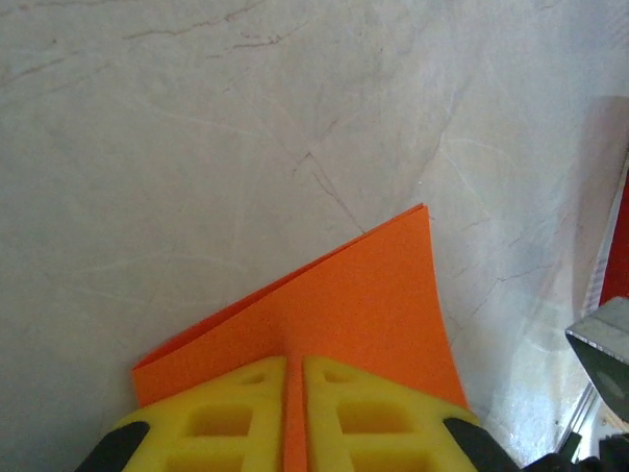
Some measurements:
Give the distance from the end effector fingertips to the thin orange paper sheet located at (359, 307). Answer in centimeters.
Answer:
The separation between the fingertips and the thin orange paper sheet measures 3 cm.
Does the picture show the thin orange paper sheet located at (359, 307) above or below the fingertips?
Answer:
In the picture, the thin orange paper sheet located at (359, 307) is above the fingertips.
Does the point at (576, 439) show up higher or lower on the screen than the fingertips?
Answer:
The point at (576, 439) is lower in the picture.
